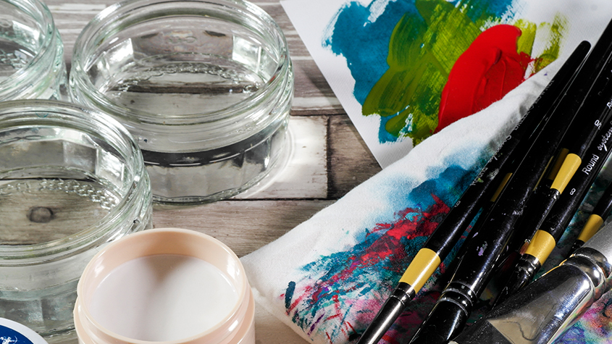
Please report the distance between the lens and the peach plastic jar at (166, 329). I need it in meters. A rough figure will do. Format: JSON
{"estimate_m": 0.42}
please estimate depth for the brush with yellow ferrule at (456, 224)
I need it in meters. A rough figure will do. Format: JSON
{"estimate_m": 0.46}
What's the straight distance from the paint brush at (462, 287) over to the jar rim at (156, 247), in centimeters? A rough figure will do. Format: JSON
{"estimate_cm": 12}
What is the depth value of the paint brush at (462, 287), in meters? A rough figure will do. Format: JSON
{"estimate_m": 0.44}
